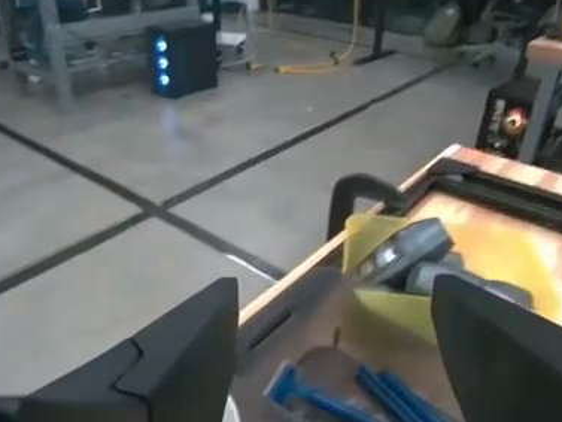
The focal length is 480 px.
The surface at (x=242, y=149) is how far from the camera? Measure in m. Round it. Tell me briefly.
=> Somewhere near 2.8 m.
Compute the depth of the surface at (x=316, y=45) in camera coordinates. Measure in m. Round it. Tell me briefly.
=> Its depth is about 4.9 m.
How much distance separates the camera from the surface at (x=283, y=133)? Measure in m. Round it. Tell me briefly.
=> 3.1 m.
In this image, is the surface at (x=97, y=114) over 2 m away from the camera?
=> yes
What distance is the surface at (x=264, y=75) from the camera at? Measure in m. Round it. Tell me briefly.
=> Somewhere near 4.1 m.
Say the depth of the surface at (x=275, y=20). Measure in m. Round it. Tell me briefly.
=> Somewhere near 5.4 m.
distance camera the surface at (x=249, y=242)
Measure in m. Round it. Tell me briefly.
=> Roughly 2.1 m from the viewpoint.
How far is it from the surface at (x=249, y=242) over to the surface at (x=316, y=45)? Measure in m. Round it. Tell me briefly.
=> That's roughly 3.4 m.
